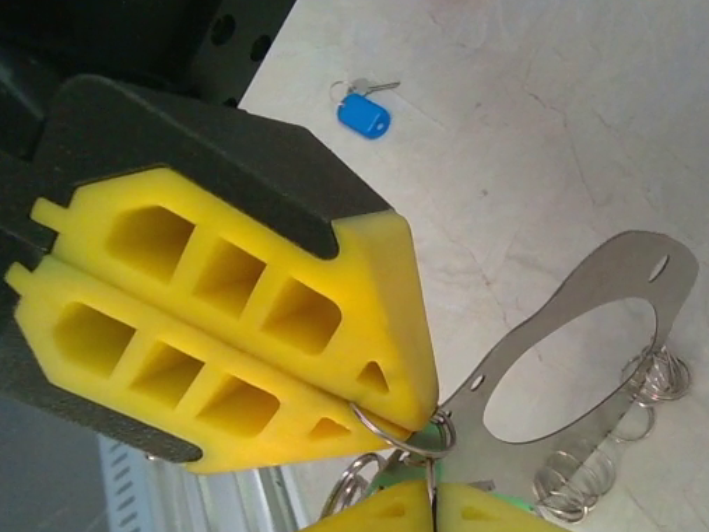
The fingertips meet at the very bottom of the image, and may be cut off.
For the fingers to point right at the silver key, the wrist-cam view says move up.
To center on the silver key, the arm must translate left.
Along where the gripper points, the separation between its tips and the silver key is 13.4 inches.
